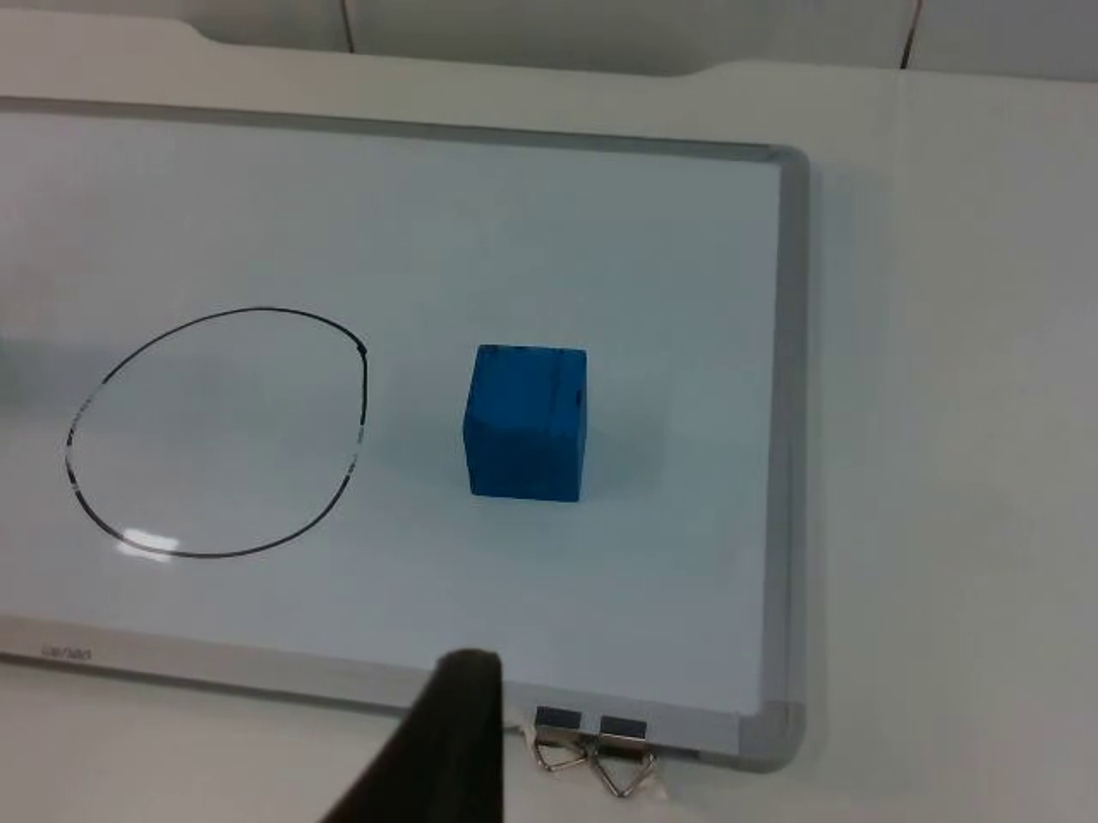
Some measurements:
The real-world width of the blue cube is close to 0.050 metres.
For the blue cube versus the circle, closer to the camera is the blue cube.
